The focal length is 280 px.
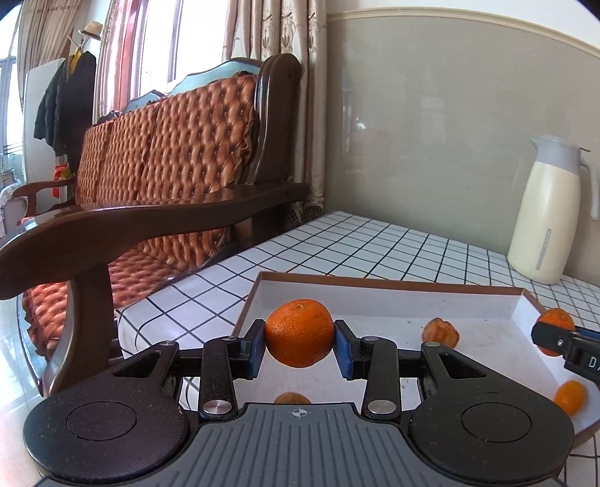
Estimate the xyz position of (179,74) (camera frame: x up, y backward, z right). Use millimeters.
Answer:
(930, -1089, -609)

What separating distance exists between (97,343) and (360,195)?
0.66m

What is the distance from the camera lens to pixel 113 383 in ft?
0.20

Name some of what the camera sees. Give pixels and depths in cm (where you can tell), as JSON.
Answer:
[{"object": "white tray", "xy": [394, 290], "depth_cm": 28.6}, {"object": "small orange fruit", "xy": [570, 397]}, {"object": "wooden sofa", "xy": [150, 180], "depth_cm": 79.6}, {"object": "wrinkled small fruit", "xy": [441, 332], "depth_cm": 23.1}]

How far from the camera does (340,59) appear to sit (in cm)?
59.5

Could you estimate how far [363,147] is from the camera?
2.146ft

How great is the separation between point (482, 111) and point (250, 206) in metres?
0.55

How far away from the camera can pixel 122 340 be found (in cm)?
27.6

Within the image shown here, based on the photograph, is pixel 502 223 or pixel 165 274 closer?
pixel 502 223

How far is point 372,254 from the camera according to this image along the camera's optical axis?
469mm

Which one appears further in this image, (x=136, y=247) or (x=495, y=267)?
(x=136, y=247)

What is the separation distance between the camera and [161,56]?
1147 mm

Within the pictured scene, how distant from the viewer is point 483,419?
48 mm

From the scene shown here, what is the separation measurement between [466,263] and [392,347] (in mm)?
455

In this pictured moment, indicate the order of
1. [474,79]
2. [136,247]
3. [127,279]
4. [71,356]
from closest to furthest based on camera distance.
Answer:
[71,356]
[474,79]
[127,279]
[136,247]

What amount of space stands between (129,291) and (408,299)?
0.58 m

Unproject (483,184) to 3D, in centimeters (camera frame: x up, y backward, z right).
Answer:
(16.9, -51.6, 41.2)

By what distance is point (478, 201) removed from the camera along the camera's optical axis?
53.4 cm
